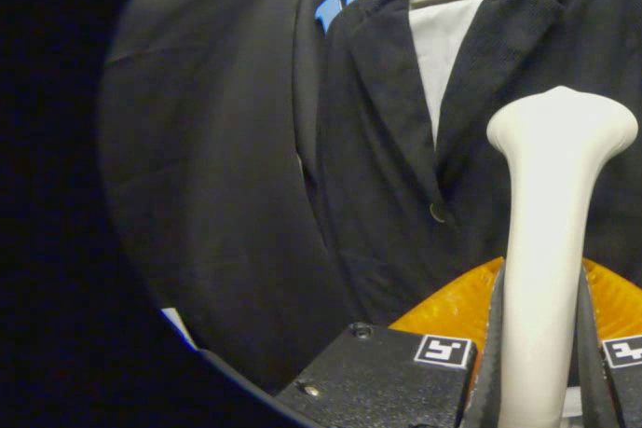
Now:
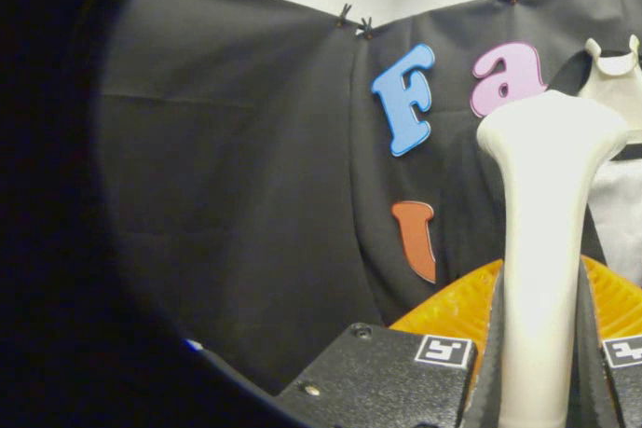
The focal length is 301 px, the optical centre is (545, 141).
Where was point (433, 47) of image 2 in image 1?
out of view
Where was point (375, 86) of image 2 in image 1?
[317, 13]
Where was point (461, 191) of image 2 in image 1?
[330, 53]
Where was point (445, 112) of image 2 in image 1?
hidden
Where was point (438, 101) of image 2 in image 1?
hidden
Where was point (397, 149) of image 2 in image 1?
hidden
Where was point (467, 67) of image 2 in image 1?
out of view
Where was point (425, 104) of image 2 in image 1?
hidden
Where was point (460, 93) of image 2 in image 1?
hidden
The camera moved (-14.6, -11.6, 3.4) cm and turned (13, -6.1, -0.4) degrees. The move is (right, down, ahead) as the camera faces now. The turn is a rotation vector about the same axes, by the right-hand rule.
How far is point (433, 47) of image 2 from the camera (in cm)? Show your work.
Same point in image 1: out of view, so can't triangulate
Depth: about 85.0 cm
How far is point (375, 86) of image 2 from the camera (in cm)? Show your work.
Same point in image 1: (317, 13)
Lens distortion: too large to triangulate
Depth: about 86.4 cm
